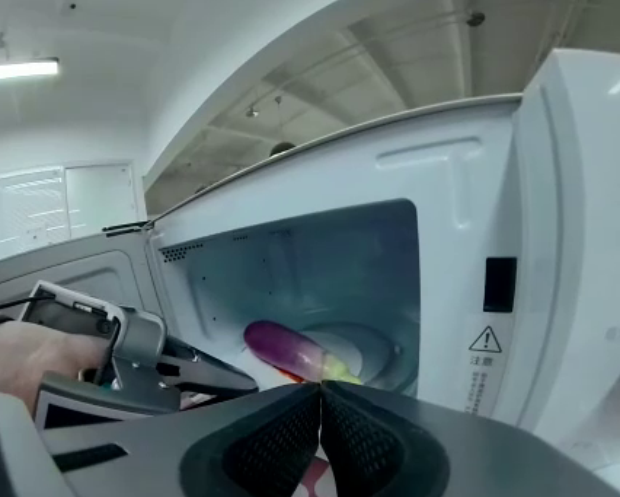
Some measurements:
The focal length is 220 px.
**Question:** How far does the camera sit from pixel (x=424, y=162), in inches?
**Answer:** Pixel (x=424, y=162) sits about 3.0 in away.

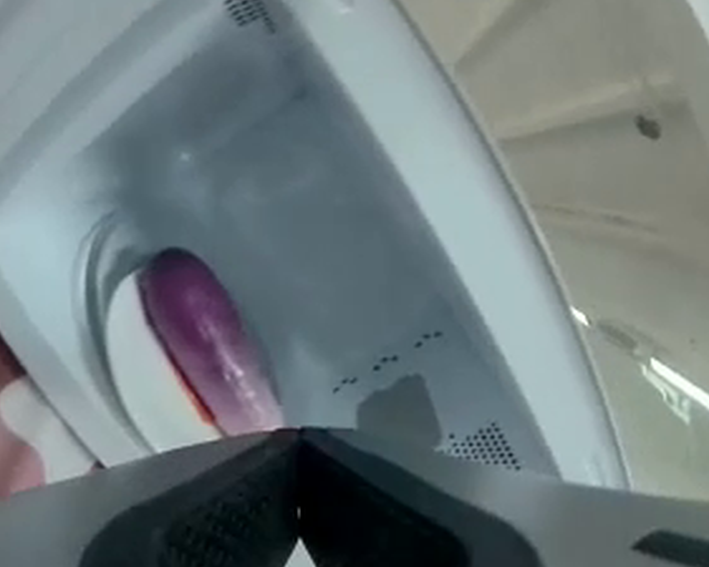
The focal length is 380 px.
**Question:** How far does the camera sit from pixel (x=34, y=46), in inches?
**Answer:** Pixel (x=34, y=46) sits about 3.1 in away.

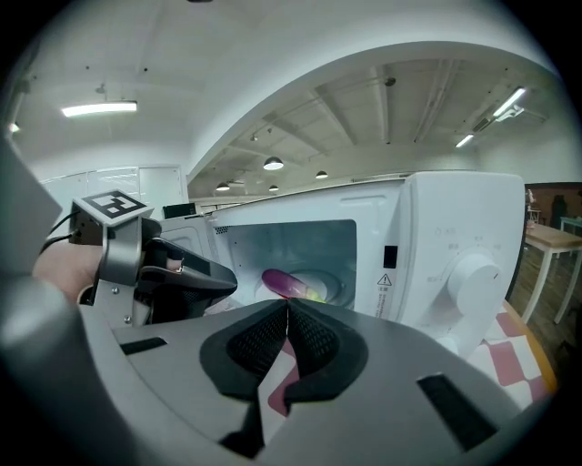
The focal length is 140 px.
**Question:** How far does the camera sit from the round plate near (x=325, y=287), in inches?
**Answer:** The round plate near (x=325, y=287) sits about 11.8 in away.

